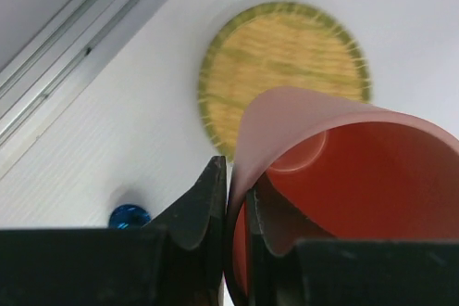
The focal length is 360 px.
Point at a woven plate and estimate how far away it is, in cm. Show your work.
Pixel: (275, 44)
Endpoints: (199, 102), (351, 36)
Apparent span = √((351 − 199)² + (102 − 36)²) = 166 px
True span ≈ 17.1 cm
Distance = focal length × true span / apparent span = 360 × 17.1 / 166 = 37.1 cm
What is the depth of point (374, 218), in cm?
15.8
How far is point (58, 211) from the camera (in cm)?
32.9
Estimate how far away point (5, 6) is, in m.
0.277
